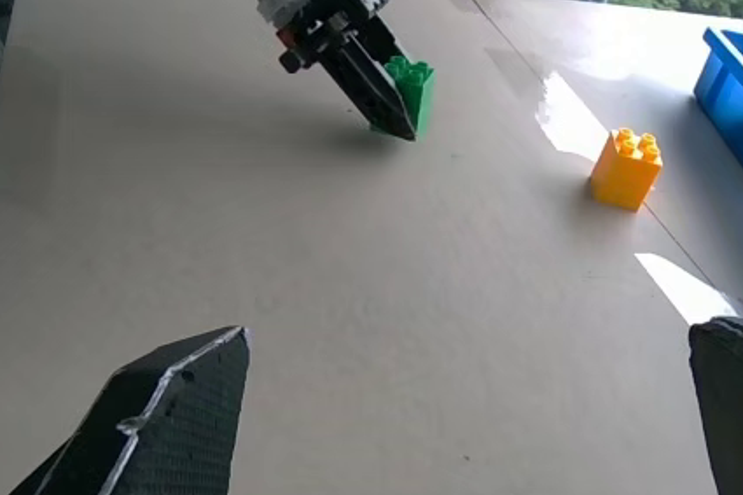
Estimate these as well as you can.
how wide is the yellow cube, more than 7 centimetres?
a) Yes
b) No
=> b) No
